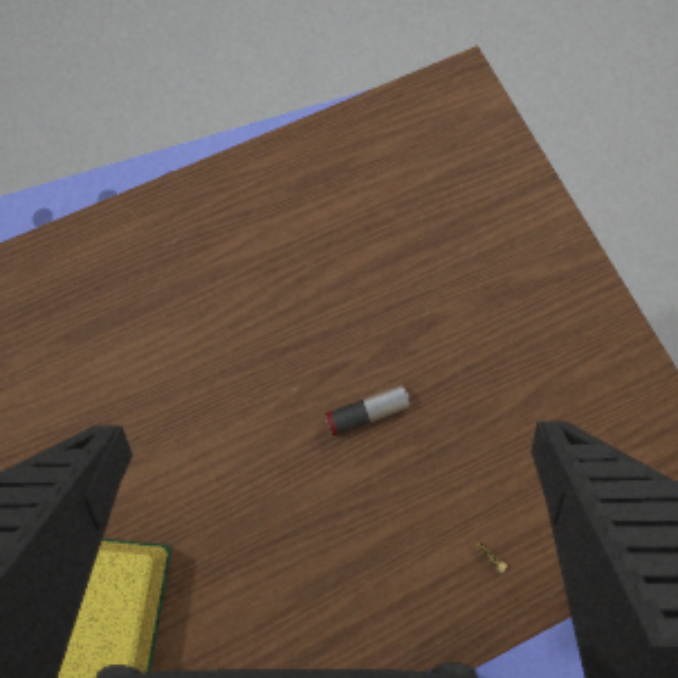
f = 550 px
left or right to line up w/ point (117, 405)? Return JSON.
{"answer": "left"}
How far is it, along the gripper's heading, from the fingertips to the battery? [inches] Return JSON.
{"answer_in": 6.4}
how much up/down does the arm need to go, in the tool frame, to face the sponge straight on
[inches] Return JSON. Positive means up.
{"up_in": -8.6}
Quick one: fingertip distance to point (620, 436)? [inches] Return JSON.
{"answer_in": 11.3}
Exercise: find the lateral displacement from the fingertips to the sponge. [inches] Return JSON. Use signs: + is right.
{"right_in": -4.9}
